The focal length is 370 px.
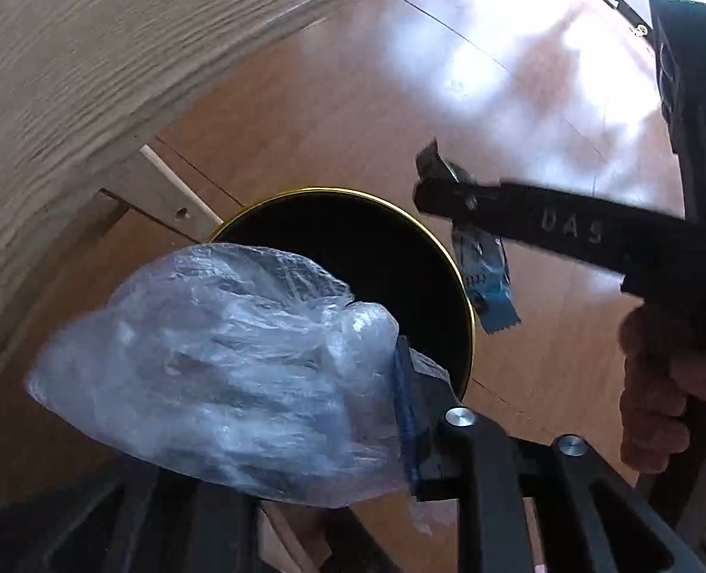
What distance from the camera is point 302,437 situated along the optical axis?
3.18 inches

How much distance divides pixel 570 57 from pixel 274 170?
137.7 centimetres

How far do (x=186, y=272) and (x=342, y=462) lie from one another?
0.066 meters

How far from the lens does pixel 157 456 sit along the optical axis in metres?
0.064

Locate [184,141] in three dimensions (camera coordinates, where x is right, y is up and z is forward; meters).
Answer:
(-0.299, 0.251, 0.567)

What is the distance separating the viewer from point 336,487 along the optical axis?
7.9 cm

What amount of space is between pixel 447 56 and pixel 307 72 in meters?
0.419

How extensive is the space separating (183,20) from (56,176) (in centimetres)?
8.1

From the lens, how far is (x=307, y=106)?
657 millimetres

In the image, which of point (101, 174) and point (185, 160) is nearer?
point (101, 174)

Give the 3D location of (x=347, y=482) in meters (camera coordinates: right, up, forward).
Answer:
(-0.001, -0.048, 0.081)

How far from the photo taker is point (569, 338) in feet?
2.273

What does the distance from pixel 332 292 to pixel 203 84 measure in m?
0.084

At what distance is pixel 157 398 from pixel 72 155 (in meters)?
0.079

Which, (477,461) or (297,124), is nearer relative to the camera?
(477,461)

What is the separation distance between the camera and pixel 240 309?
0.096 metres

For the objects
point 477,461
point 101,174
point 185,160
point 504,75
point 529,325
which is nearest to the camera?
point 477,461

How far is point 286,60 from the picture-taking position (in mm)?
677

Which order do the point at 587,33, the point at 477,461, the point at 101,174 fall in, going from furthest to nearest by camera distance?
the point at 587,33 → the point at 101,174 → the point at 477,461

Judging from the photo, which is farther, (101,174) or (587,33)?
(587,33)

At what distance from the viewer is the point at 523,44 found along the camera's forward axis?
1.002 metres

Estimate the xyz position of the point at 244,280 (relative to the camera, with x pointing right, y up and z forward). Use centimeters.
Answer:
(-3.2, 0.1, 10.5)

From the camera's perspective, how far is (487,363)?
625 mm
